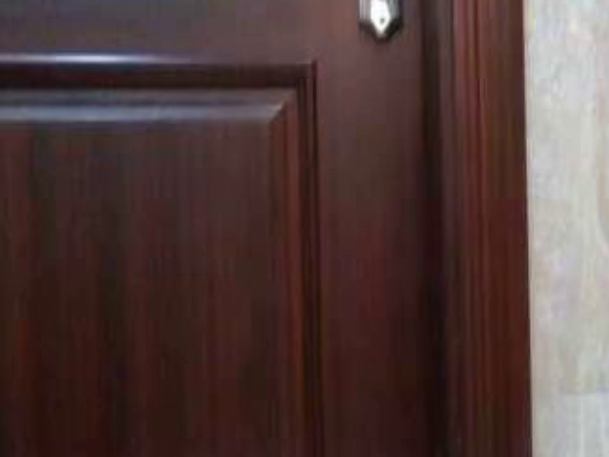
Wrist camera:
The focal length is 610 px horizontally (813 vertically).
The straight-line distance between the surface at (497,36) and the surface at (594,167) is 13 cm.
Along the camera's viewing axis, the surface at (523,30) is 53 cm out.
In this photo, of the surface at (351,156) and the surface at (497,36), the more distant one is the surface at (351,156).
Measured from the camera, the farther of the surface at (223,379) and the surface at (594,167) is the surface at (223,379).
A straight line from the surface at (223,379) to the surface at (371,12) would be 32 cm long.
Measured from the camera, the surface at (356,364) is 63 cm away.
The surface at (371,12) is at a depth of 64 cm.
